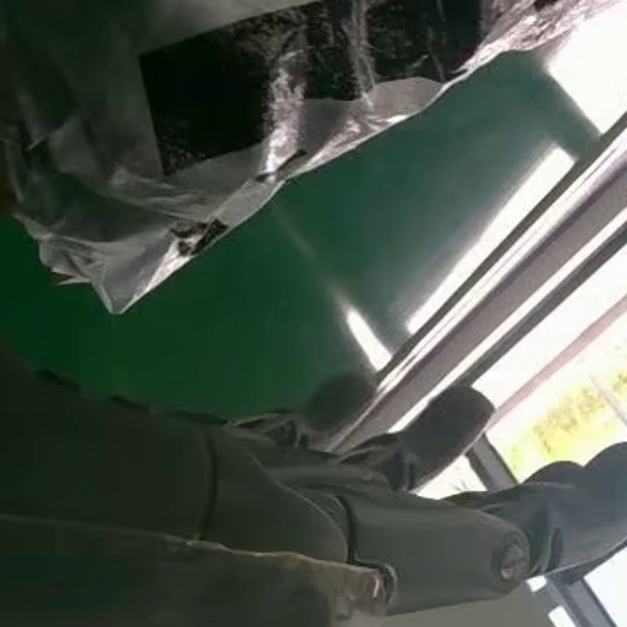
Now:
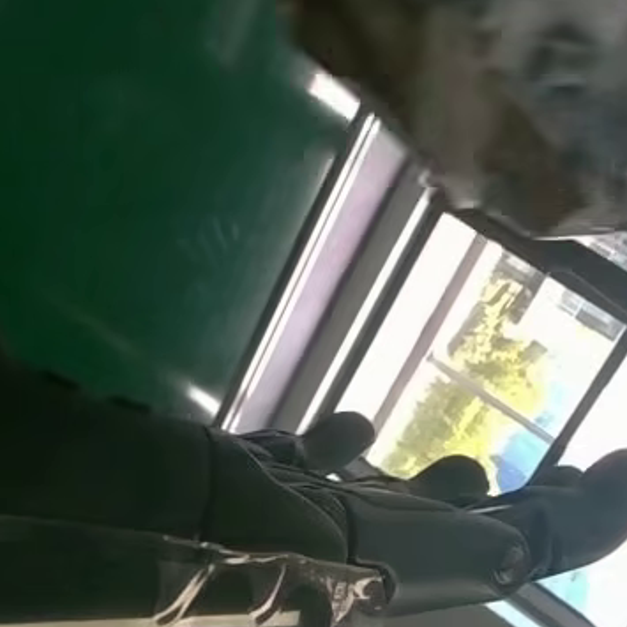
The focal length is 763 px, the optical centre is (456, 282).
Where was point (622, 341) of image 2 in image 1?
out of view
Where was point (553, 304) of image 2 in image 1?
out of view
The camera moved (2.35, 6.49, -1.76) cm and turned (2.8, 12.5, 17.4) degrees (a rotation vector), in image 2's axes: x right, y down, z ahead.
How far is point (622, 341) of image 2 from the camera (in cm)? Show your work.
Same point in image 1: out of view, so can't triangulate
Depth ≈ 257.9 cm
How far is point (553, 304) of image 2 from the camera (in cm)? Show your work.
Same point in image 1: out of view, so can't triangulate
Depth ≈ 266.9 cm
